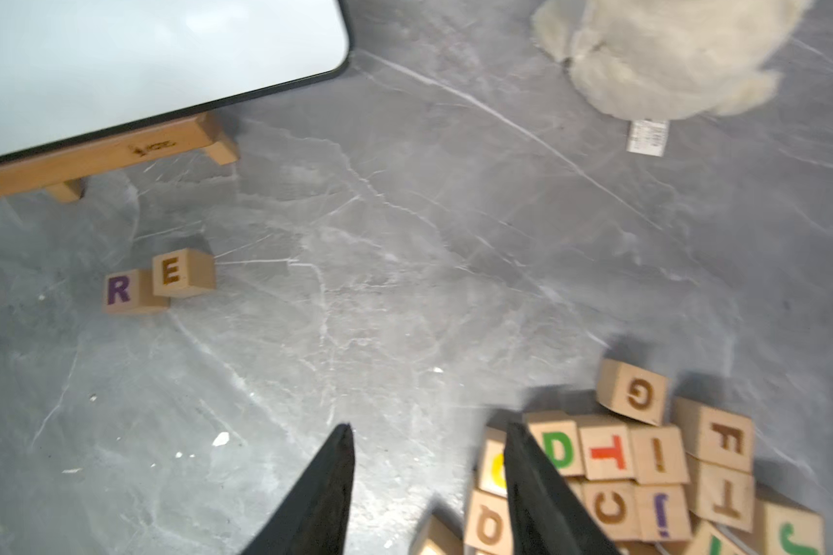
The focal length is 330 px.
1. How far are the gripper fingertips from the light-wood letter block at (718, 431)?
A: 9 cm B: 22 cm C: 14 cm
B
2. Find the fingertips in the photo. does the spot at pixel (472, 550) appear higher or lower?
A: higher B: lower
B
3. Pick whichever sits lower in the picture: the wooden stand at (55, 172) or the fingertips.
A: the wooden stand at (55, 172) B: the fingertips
B
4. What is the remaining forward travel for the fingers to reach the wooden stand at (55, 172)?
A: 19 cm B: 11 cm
A
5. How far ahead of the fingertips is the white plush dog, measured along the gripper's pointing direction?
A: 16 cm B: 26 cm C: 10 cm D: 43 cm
A
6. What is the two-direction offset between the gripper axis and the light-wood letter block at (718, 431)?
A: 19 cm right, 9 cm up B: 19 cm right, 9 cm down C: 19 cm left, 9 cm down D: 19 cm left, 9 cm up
B
